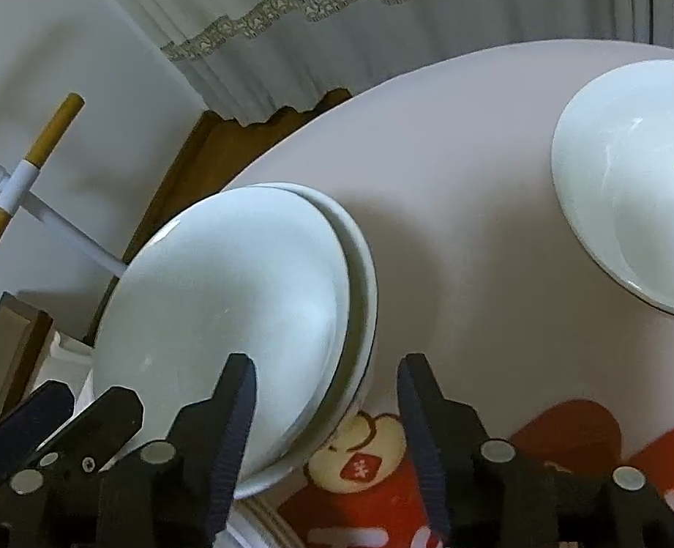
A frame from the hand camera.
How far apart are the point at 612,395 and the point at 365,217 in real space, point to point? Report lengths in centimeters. 16.1 cm
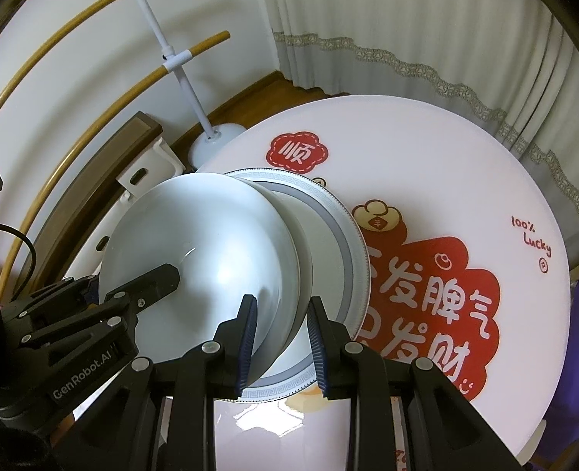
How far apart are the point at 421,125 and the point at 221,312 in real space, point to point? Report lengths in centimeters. 33.1 cm
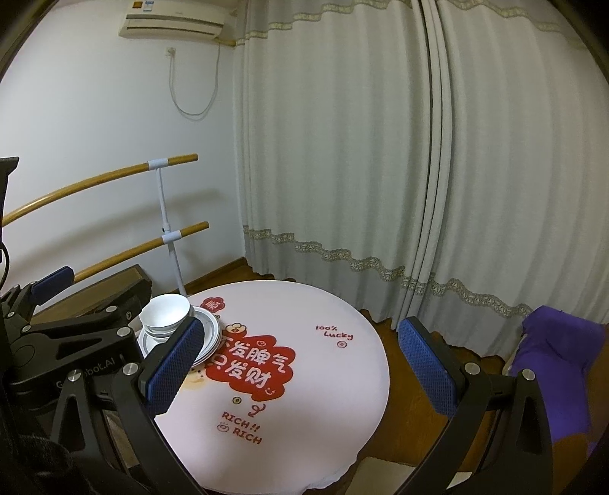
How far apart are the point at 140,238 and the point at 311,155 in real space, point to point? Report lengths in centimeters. 129.1 cm
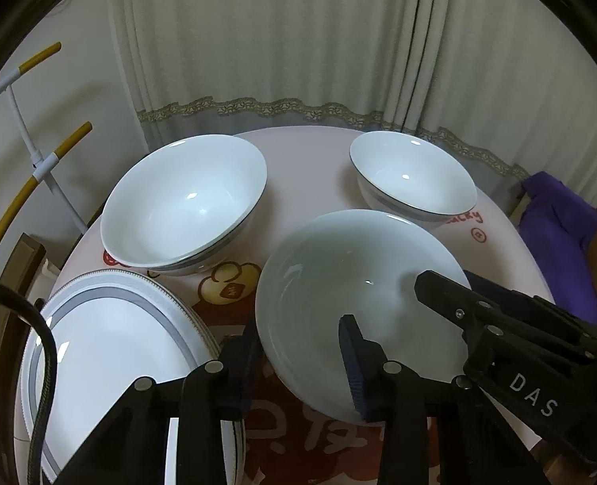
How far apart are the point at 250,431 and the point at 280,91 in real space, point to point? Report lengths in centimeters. 118.6 cm
